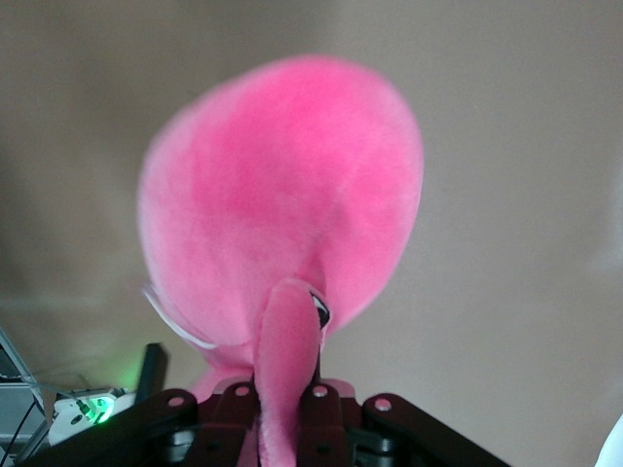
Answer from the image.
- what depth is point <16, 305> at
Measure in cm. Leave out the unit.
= 69.3
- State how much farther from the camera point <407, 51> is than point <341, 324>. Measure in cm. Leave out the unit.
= 18.7
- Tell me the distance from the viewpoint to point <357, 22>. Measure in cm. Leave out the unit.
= 41.9
